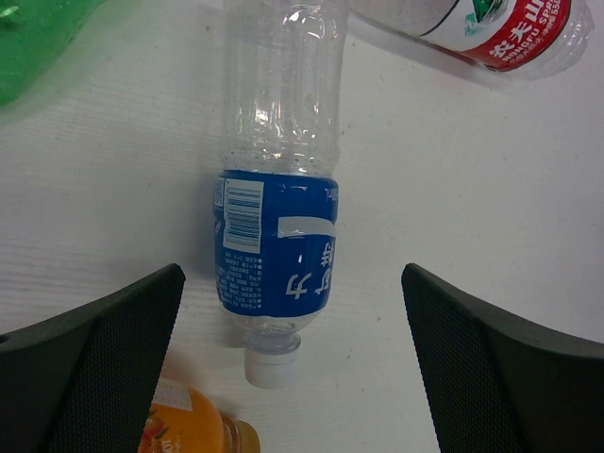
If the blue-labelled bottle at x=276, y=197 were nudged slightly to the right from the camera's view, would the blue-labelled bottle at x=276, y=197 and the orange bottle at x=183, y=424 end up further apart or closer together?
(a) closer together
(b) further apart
(b) further apart
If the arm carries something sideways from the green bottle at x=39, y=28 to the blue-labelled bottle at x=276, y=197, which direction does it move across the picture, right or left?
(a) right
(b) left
(a) right
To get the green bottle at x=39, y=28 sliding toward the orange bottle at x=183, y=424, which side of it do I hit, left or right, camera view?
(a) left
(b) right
(a) left
